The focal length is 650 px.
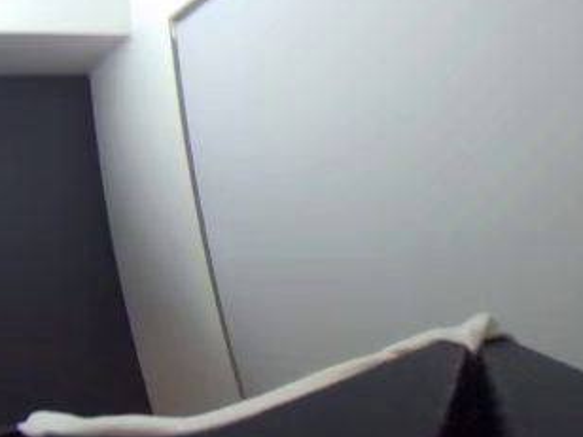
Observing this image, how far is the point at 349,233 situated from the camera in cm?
113.3

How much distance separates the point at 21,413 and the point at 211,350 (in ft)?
2.23

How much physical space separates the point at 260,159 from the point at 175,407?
0.87 m

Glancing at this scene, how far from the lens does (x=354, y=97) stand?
1082mm

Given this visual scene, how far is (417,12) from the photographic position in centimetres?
95.8

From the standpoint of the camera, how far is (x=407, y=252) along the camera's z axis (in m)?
1.03

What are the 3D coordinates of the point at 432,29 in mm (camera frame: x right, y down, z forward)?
(206, -287, 939)

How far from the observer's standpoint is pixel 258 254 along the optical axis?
1351 millimetres

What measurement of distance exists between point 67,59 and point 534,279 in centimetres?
152.8

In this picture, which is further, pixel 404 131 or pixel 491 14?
pixel 404 131

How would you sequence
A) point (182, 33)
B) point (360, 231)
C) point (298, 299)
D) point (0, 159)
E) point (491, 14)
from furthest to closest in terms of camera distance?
point (0, 159) → point (182, 33) → point (298, 299) → point (360, 231) → point (491, 14)

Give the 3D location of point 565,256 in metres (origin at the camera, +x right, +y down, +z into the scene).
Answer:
(0.365, 0.054, 0.819)

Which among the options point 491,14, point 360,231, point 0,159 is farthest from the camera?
point 0,159

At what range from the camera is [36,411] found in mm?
1764

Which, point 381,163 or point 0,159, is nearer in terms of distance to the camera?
point 381,163

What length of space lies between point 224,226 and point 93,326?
2.408ft

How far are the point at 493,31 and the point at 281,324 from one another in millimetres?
737

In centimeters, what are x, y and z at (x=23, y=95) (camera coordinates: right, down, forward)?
(-85.7, -35.6, 188.9)

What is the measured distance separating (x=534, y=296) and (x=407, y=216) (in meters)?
0.25

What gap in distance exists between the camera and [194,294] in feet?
5.25

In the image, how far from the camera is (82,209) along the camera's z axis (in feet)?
6.38

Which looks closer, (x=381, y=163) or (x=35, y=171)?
(x=381, y=163)

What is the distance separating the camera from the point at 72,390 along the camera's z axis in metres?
1.84
